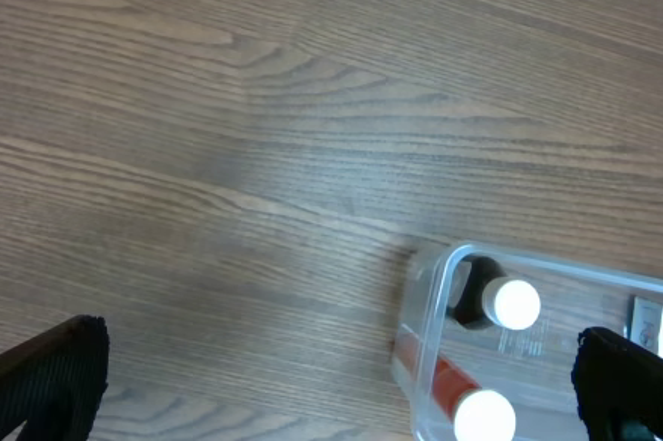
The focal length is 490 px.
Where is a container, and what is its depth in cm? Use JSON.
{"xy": [516, 360], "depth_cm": 41.1}
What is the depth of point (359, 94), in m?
0.408
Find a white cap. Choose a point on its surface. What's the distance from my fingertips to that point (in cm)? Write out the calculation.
Where the fingertips would meet: pixel (334, 344), depth ≈ 9.5 cm
White cap: pixel (510, 297), depth ≈ 29.5 cm
Forward = object depth - fingertip depth = 29.5 - 9.5 = 20.0 cm
Right of the fingertips ≈ 10.4 cm
Down from the fingertips ≈ 4.3 cm
Straight-line distance = sqrt(forward^2 + right^2 + down^2) = sqrt(20.0^2 + 10.4^2 + 4.3^2) = 22.9 cm
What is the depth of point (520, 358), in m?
0.412
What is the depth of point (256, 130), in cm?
39.2
